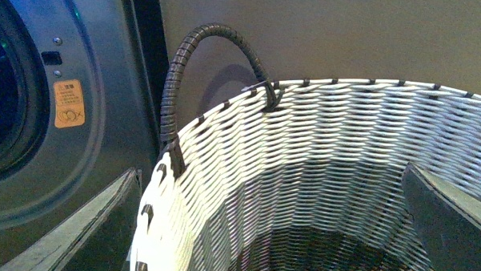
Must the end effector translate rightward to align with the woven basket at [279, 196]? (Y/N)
Y
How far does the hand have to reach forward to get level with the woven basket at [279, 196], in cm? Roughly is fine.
Something like 23 centimetres.
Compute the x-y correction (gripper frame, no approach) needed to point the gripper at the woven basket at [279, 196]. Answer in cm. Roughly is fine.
It's 5 centimetres right and 25 centimetres down in the gripper's frame.
